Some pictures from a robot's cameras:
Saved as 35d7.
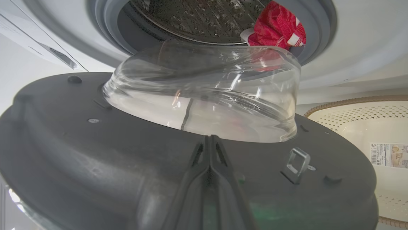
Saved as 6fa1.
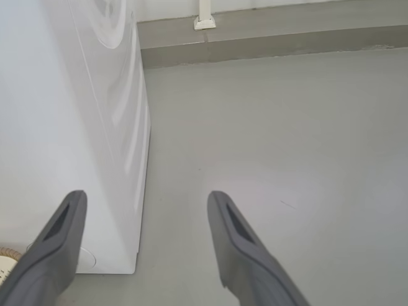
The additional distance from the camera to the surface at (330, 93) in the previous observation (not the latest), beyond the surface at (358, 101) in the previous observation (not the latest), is 6.2 cm.
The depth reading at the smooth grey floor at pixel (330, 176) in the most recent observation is 64.5 cm.
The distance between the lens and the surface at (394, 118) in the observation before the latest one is 38.3 cm.
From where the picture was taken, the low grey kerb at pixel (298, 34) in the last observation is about 93.2 cm away.
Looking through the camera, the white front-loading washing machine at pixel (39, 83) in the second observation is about 22.2 cm away.
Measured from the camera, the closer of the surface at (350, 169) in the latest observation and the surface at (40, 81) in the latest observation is the surface at (40, 81) in the latest observation.
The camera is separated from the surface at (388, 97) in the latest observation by 81.4 cm.
